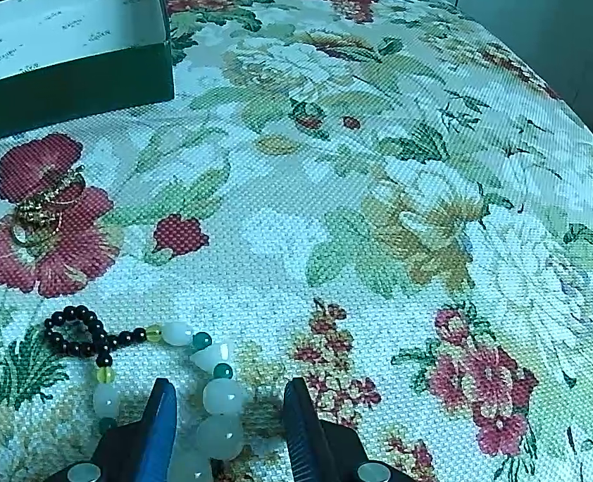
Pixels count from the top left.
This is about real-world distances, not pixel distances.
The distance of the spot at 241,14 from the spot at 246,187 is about 20.1 cm.
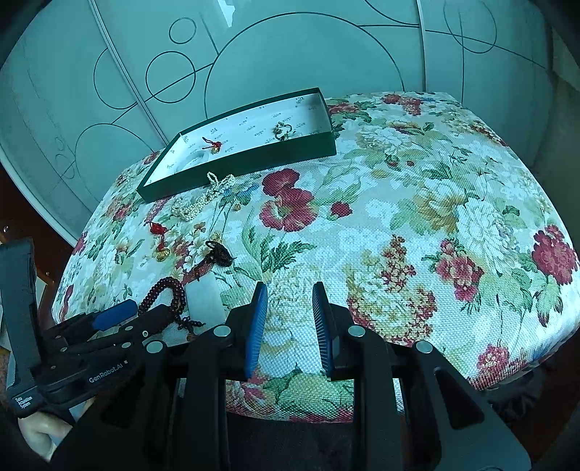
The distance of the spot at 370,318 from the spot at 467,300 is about 8.1 cm.
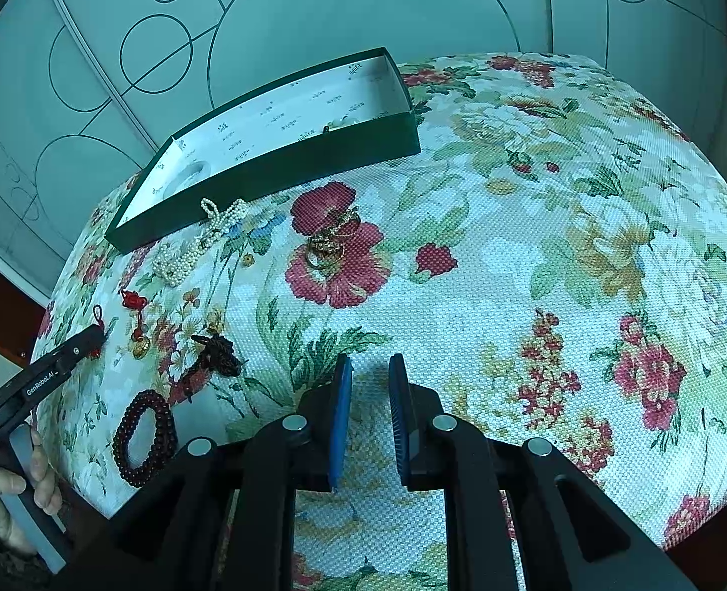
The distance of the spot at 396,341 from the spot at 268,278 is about 9.0 cm.
